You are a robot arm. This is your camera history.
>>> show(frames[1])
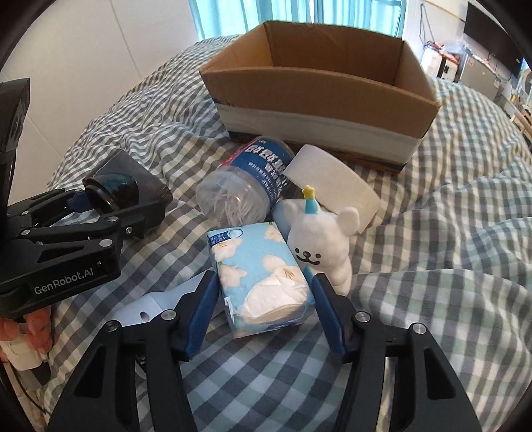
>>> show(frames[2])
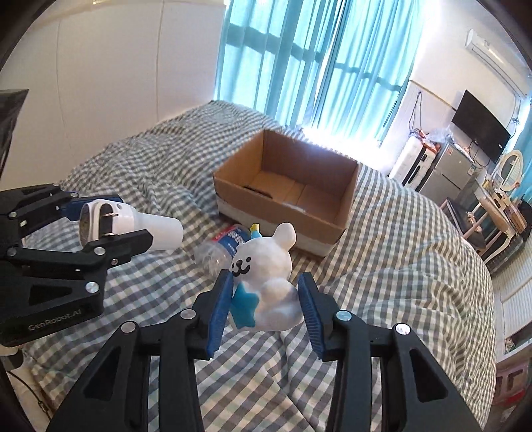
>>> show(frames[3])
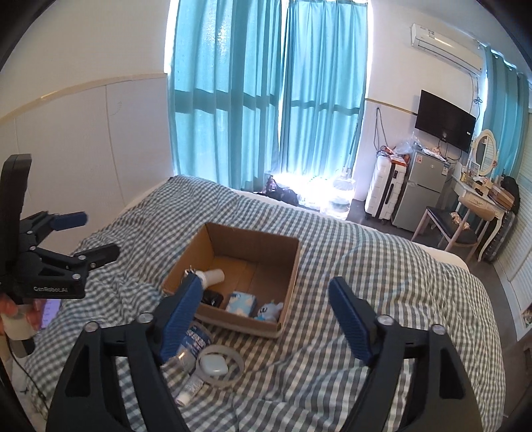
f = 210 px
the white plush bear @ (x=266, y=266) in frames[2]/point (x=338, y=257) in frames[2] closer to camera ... The white plush bear @ (x=266, y=266) in frames[2]
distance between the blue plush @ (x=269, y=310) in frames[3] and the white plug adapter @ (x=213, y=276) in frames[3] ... 14 cm
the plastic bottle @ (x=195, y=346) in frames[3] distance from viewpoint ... 30 cm
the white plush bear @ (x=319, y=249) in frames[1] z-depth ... 12 cm
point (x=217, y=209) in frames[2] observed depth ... 39 cm
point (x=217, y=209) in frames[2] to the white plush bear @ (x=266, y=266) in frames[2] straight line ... 30 cm
